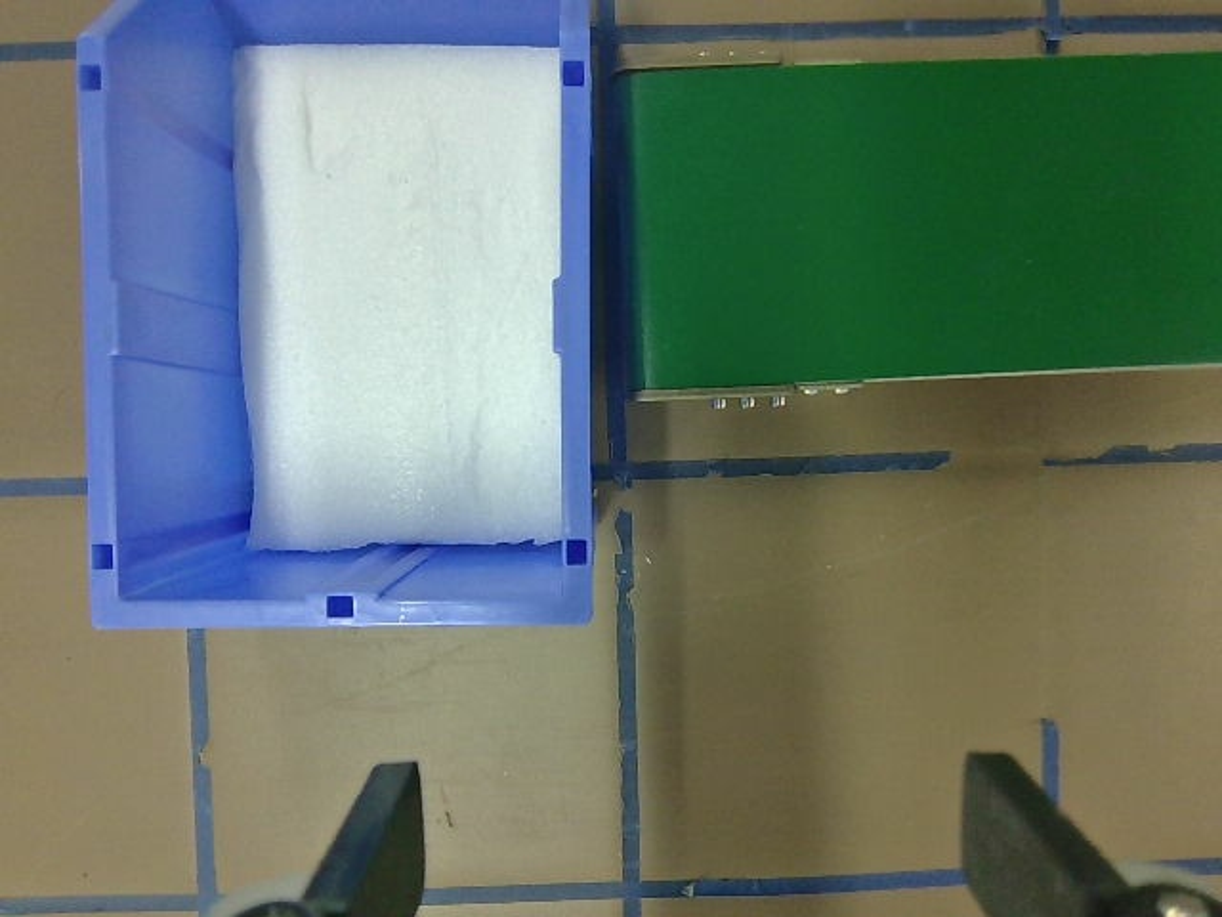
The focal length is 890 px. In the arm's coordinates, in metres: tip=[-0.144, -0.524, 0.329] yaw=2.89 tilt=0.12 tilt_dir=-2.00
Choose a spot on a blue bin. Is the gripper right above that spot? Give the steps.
Blue bin: pixel (172, 562)
Going straight down, the gripper lands at: (631, 567)
Error right in the image ≈ -0.206 m
Error up in the image ≈ 0.018 m
Image right, in the arm's axes = (cos(yaw), sin(yaw)) = (cos(2.89), sin(2.89)) = (-0.969, 0.249)
Image up, in the arm's axes = (-sin(yaw), cos(yaw)) = (-0.249, -0.969)
Move = error right × image right + error up × image up = -0.206 × (-0.969, 0.249) + 0.018 × (-0.249, -0.969) = (0.195, -0.069) m
Goal = tip + move = (-0.144, -0.524) + (0.195, -0.069) = (0.051, -0.593) m
Length of the move = √(0.195² + (-0.069)²) = 0.207 m
Lined up (within 0.02 m)? 0.207 ≥ 0.02, so no
